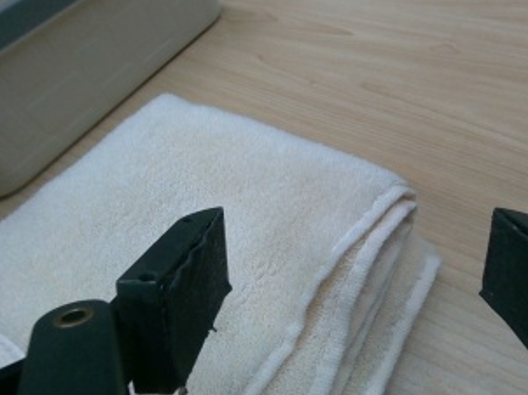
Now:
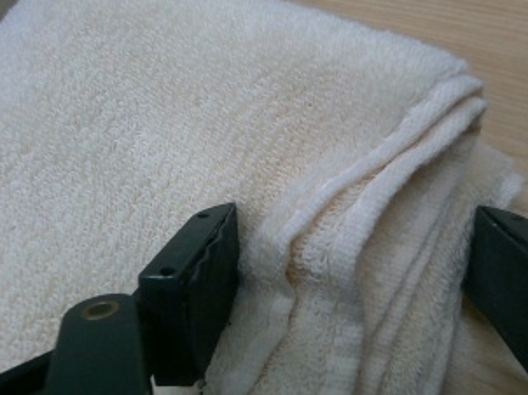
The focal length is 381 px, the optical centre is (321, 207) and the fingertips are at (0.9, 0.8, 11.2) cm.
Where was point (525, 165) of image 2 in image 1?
[443, 251]
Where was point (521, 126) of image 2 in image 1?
[444, 225]
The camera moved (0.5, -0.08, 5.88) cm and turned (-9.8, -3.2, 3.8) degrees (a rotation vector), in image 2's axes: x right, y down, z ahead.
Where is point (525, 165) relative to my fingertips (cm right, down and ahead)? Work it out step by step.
Same point in image 1: (443, 251)
Lens distortion: small
Without the rotation = (443, 251) rotated by (9.8, 3.2, -3.8) degrees = (467, 177)
Shift in x = 467 − 525 = -58 px
Pixels from centre = 467 − 321 = 146 px
Depth = (focal length × move right − pixels from centre × move ahead) / shift = (381 × 0.5 − 146 × 5.88) / (-58) = (190.5 − 858.48) / (-58) = -667.98 / (-58) = 11.5 cm
Right of the camera = (x − centre x) × depth / focal length = (525 − 321) × 11.5 / 381 = 6.2 cm
Down from the camera = (y − centre y) × depth / focal length = (165 − 207) × 11.5 / 381 = -1.3 cm
Offset = (right, down, depth) − fingertips = (6.2, -1.3, 11.5) − (0.9, 0.8, 11.2) = (5.3, -2.1, 0.3) cm
Between the fingers? no
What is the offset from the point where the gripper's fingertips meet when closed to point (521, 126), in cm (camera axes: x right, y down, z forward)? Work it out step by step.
Same point in image 1: (444, 225)
Lens distortion: small
Without the rotation = (444, 225) rotated by (9.8, 3.2, -3.8) degrees = (468, 150)
Shift in x = 468 − 521 = -53 px
Pixels from centre = 468 − 321 = 147 px
Depth = (focal length × move right − pixels from centre × move ahead) / shift = (381 × 0.5 − 147 × 5.88) / (-53) = (190.5 − 864.36) / (-53) = -673.86 / (-53) = 12.7 cm
Right of the camera = (x − centre x) × depth / focal length = (521 − 321) × 12.7 / 381 = 6.7 cm
Down from the camera = (y − centre y) × depth / focal length = (126 − 207) × 12.7 / 381 = -2.7 cm
Offset = (right, down, depth) − fingertips = (6.7, -2.7, 12.7) − (0.9, 0.8, 11.2) = (5.8, -3.5, 1.5) cm
Between the fingers? no
